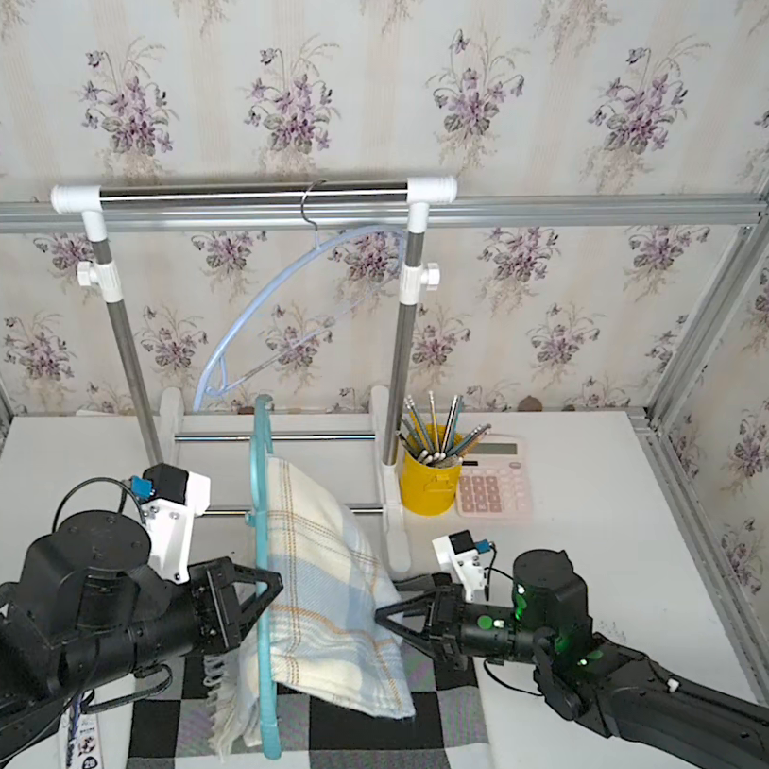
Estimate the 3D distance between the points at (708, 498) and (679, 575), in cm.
20.6
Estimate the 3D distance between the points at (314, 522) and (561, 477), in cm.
58.1
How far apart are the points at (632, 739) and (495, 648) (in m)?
0.15
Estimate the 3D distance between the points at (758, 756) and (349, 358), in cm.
84.0
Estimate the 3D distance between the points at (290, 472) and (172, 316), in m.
0.52
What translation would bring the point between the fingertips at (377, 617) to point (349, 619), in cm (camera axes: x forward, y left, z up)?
-5.2, 3.6, 0.8
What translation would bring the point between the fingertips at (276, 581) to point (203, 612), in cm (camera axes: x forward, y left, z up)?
-9.0, 4.8, -0.9
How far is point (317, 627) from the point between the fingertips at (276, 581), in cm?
10.9
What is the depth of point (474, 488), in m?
1.10
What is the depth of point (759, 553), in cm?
104.0
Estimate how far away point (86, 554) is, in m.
0.40
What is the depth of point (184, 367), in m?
1.21
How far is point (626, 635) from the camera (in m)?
0.96
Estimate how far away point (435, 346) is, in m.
1.19
